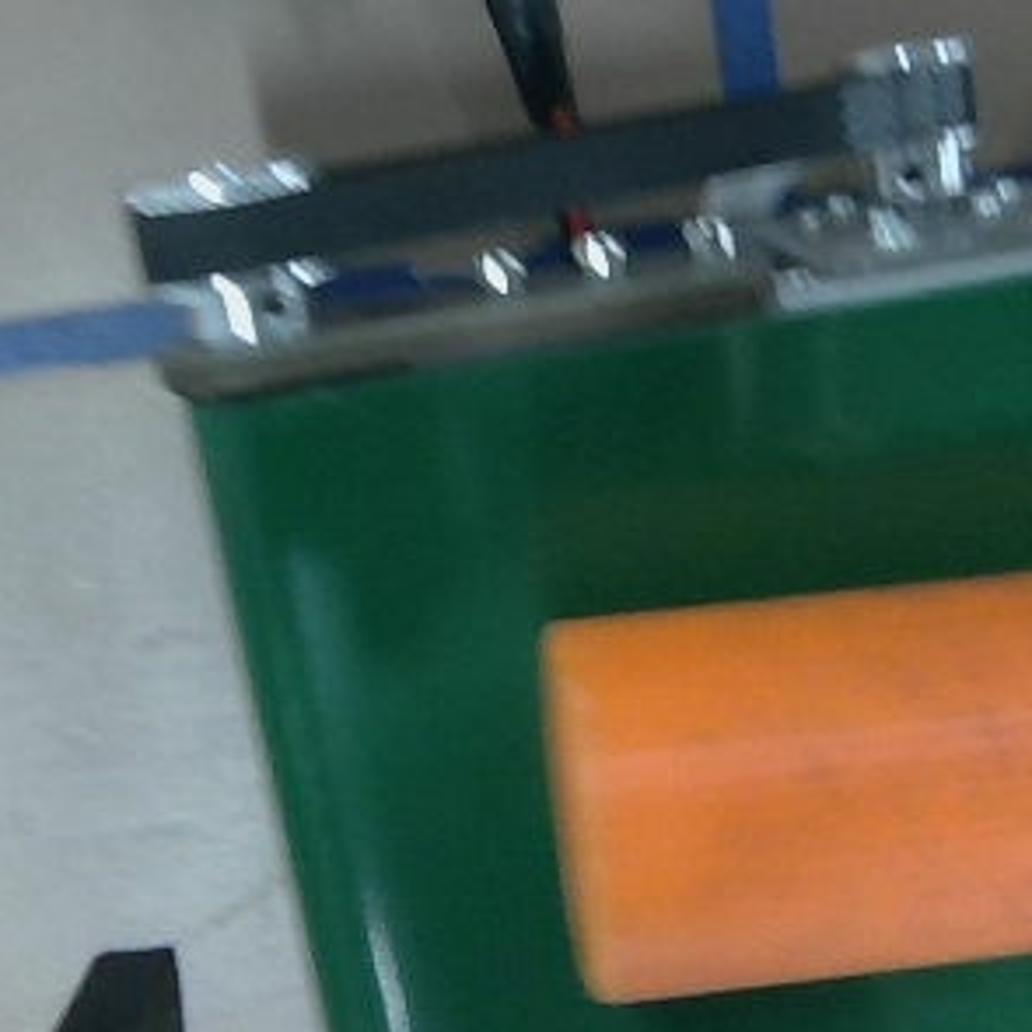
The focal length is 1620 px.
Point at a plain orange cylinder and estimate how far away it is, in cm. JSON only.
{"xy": [984, 767], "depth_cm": 19.8}
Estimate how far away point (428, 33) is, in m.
0.27
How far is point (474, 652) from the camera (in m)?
0.22
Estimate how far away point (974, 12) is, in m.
0.28
